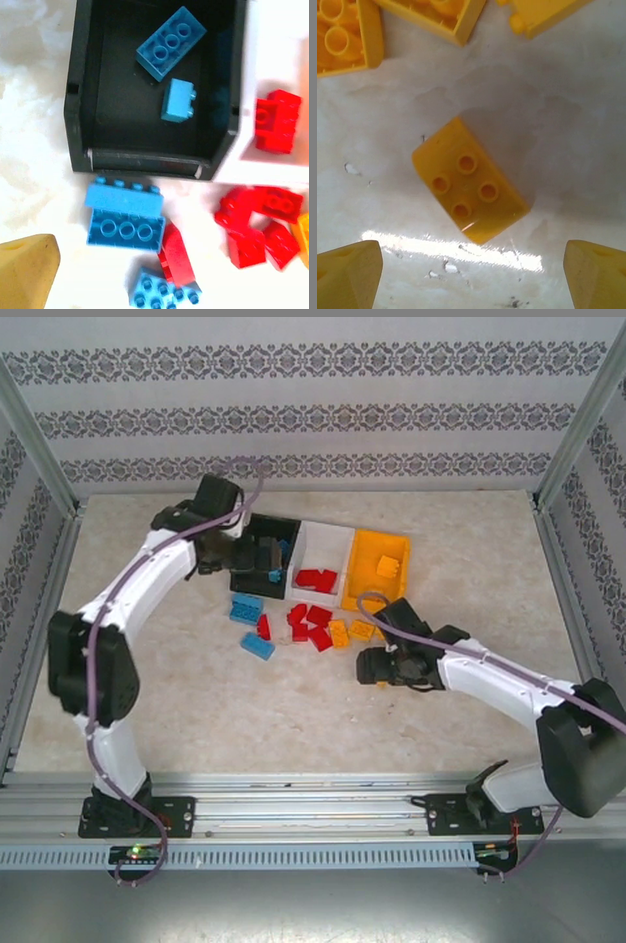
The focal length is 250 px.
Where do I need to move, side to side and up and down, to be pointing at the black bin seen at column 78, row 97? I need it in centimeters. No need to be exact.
Left by 7 cm, then up by 4 cm
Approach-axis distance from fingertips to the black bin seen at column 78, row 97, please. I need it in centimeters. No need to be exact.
9 cm
